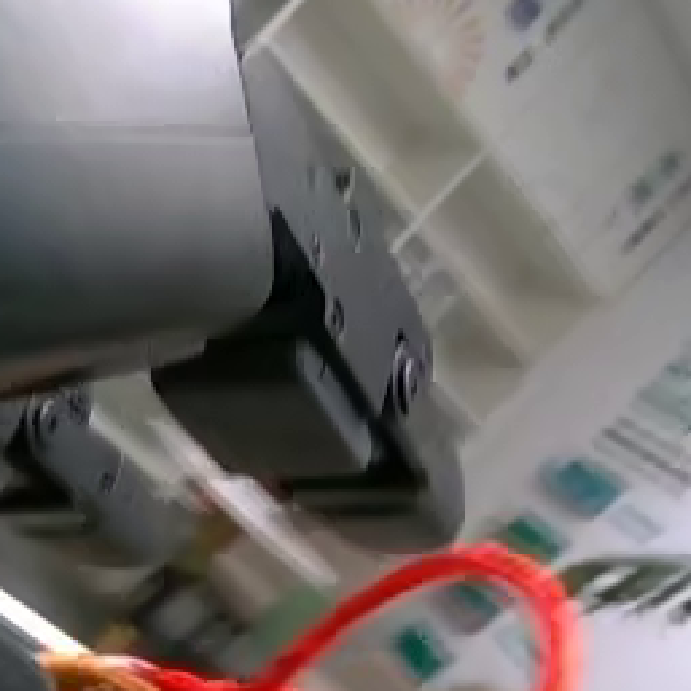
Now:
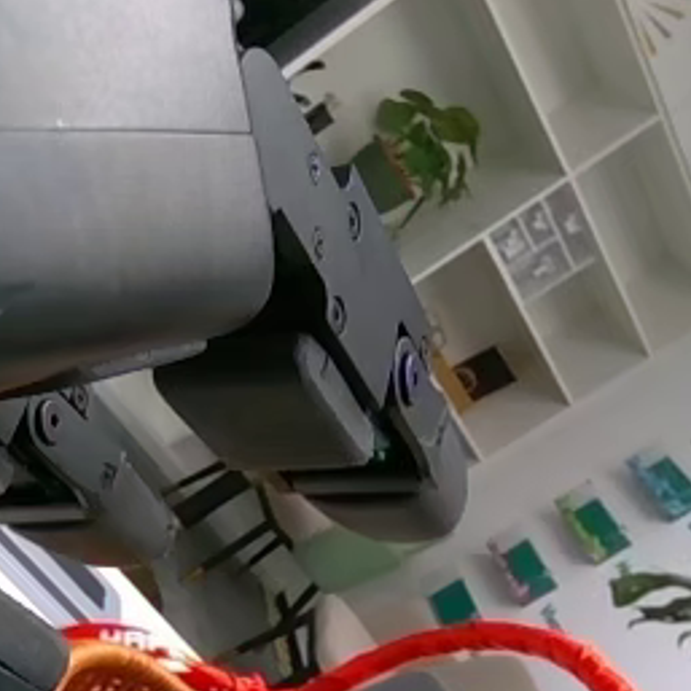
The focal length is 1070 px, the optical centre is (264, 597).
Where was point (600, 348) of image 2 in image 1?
[487, 370]
